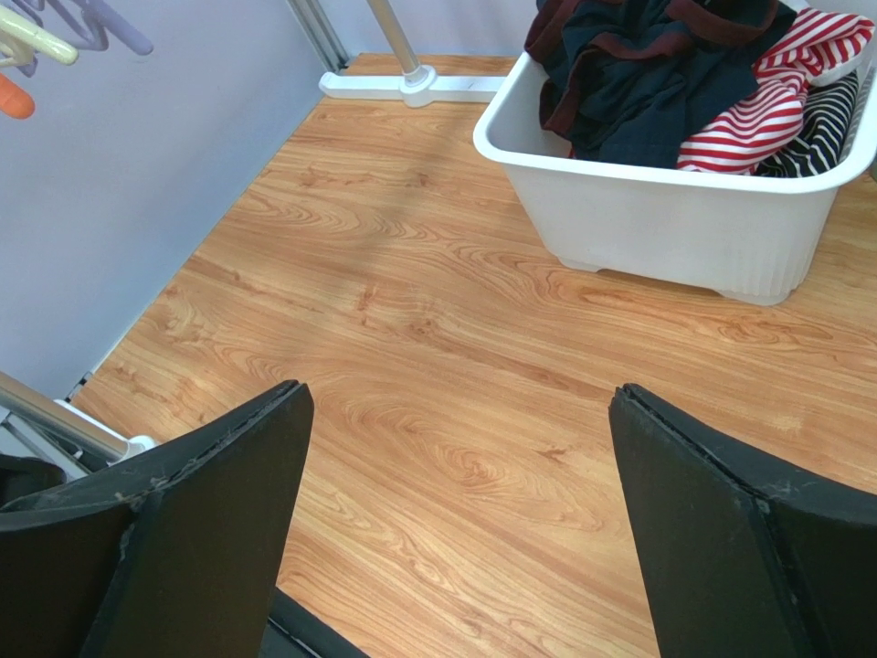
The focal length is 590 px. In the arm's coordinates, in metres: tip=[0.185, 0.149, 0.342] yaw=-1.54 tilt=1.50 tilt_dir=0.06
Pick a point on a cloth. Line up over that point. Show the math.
Cloth: pixel (808, 156)
Where the gripper would land: (615, 615)
Error right in the picture ≈ 0.198 m
Error up in the picture ≈ 0.286 m
Picture right, in the arm's axes = (cos(yaw), sin(yaw)) = (cos(-1.54), sin(-1.54)) = (0.031, -1.000)
Picture up, in the arm's axes = (-sin(yaw), cos(yaw)) = (1.000, 0.031)
Move = error right × picture right + error up × picture up = 0.198 × (0.031, -1.000) + 0.286 × (1.000, 0.031) = (0.292, -0.189) m
Goal = tip + move = (0.185, 0.149) + (0.292, -0.189) = (0.477, -0.040) m
Length of the move = √(0.292² + (-0.189)²) = 0.348 m
Already lined up (within 0.02 m)? 0.348 ≥ 0.02, so no
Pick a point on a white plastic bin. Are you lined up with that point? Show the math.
White plastic bin: pixel (715, 231)
Where the gripper would land: (615, 615)
Error right in the picture ≈ 0.117 m
Error up in the picture ≈ 0.229 m
Picture right, in the arm's axes = (cos(yaw), sin(yaw)) = (cos(-1.54), sin(-1.54)) = (0.031, -1.000)
Picture up, in the arm's axes = (-sin(yaw), cos(yaw)) = (1.000, 0.031)
Move = error right × picture right + error up × picture up = 0.117 × (0.031, -1.000) + 0.229 × (1.000, 0.031) = (0.233, -0.110) m
Goal = tip + move = (0.185, 0.149) + (0.233, -0.110) = (0.418, 0.039) m
Length of the move = √(0.233² + (-0.110)²) = 0.258 m
Lined up (within 0.02 m)? 0.258 ≥ 0.02, so no
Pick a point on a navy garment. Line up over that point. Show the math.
Navy garment: pixel (646, 60)
Where the gripper would land: (615, 615)
Error right in the picture ≈ 0.094 m
Error up in the picture ≈ 0.335 m
Picture right, in the arm's axes = (cos(yaw), sin(yaw)) = (cos(-1.54), sin(-1.54)) = (0.031, -1.000)
Picture up, in the arm's axes = (-sin(yaw), cos(yaw)) = (1.000, 0.031)
Move = error right × picture right + error up × picture up = 0.094 × (0.031, -1.000) + 0.335 × (1.000, 0.031) = (0.338, -0.084) m
Goal = tip + move = (0.185, 0.149) + (0.338, -0.084) = (0.523, 0.065) m
Length of the move = √(0.338² + (-0.084)²) = 0.348 m
Already lined up (within 0.02 m)? 0.348 ≥ 0.02, so no
